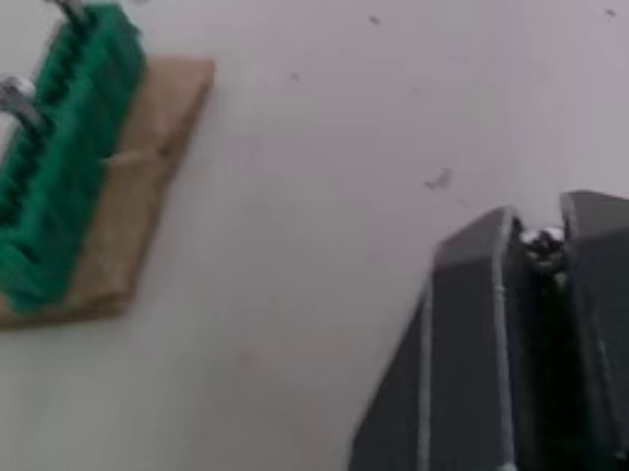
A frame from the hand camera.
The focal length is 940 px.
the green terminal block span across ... 1.2cm.
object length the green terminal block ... 4.2cm.
